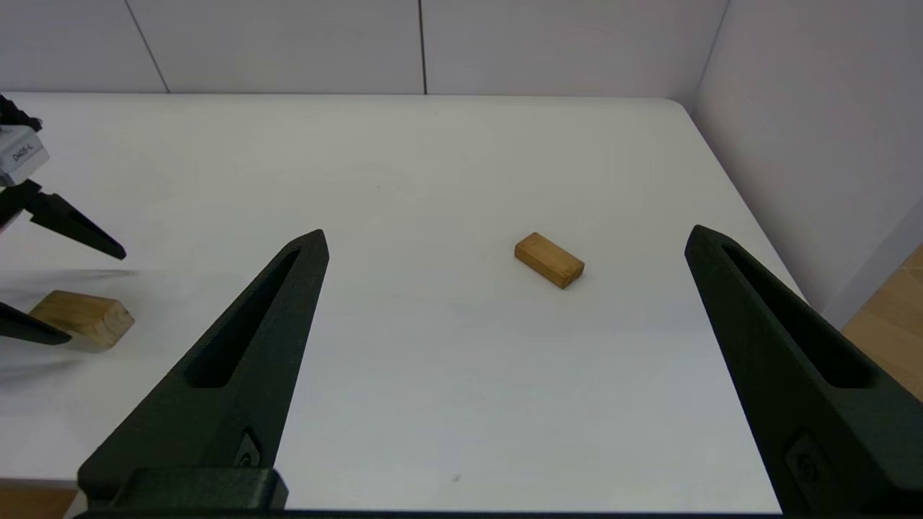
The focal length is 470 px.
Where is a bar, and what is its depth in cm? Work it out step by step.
Pixel: (549, 260)
Edges: (520, 241), (577, 279)
Size in the image = √((577 - 520)² + (279 - 241)²) = 69 px
Actual size ≈ 6.1 cm
Distance = focal length · actual size / size in the image = 470 · 6.1 / 69 = 41.6 cm
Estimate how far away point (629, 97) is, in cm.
67.4
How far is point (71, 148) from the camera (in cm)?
58.5
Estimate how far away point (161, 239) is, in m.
0.444
